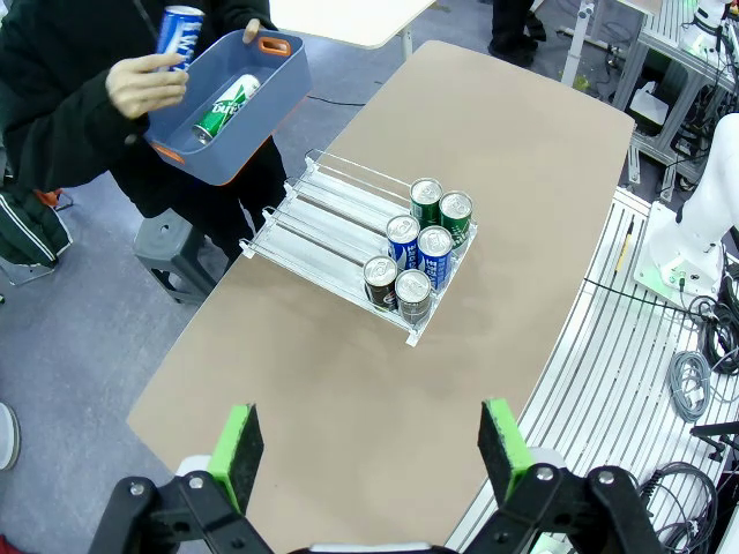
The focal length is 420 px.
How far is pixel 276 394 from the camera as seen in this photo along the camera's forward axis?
676 mm

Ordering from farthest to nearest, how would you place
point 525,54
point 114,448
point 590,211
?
point 525,54 > point 114,448 > point 590,211

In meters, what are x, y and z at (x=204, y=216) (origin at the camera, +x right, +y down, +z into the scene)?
(-0.429, -0.161, 1.003)

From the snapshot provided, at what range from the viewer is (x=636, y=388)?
0.72 meters

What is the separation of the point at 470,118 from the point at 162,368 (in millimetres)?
838

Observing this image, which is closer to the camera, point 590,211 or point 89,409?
point 590,211

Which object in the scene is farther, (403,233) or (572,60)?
(572,60)

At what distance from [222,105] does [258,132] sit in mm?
76

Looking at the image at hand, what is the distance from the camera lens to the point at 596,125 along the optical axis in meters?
0.84

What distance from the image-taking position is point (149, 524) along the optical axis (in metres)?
0.08

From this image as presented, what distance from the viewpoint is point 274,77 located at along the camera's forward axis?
589 mm

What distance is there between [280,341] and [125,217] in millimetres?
1870

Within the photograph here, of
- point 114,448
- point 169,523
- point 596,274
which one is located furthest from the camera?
point 114,448

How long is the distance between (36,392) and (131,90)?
82.59 inches

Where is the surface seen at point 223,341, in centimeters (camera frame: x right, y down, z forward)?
(-27.3, 11.4, 72.7)

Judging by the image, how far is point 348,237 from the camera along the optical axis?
0.78 m

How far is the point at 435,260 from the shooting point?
1.974ft

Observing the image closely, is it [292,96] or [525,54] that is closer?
[292,96]

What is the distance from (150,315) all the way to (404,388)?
61.54 inches

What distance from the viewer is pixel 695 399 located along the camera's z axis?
26.50 inches

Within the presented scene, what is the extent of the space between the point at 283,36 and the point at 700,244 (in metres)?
0.90

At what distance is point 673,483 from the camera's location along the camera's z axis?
620 millimetres

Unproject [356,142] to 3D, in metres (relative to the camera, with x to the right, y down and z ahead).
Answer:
(-0.034, -0.299, 0.877)
